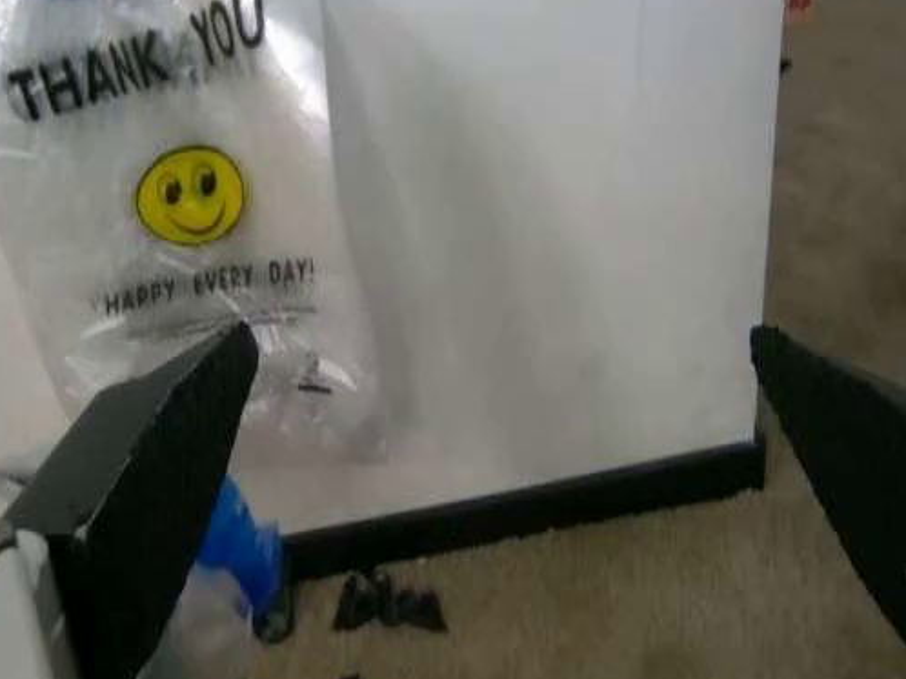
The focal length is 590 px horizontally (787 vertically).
The photo places the yellow smiley at a depth of 477 mm.
The true width of the yellow smiley is 90 mm.
The bag @ (135, 46) appears at a camera distance of 443 mm.
